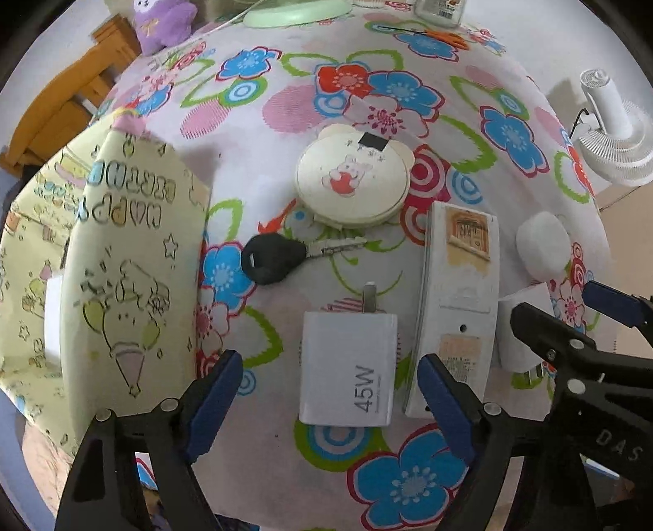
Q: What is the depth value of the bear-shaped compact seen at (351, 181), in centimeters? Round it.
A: Its depth is about 15 cm.
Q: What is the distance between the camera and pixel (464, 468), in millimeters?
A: Pixel (464, 468) sits about 110 mm away.
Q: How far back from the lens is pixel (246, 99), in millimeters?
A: I'd estimate 191 mm.
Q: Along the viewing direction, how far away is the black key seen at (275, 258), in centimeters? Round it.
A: Its depth is about 15 cm.
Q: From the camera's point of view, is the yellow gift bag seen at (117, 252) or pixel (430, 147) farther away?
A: The farther one is pixel (430, 147).
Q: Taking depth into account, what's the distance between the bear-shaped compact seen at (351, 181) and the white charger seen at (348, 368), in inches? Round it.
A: It's about 4 in.
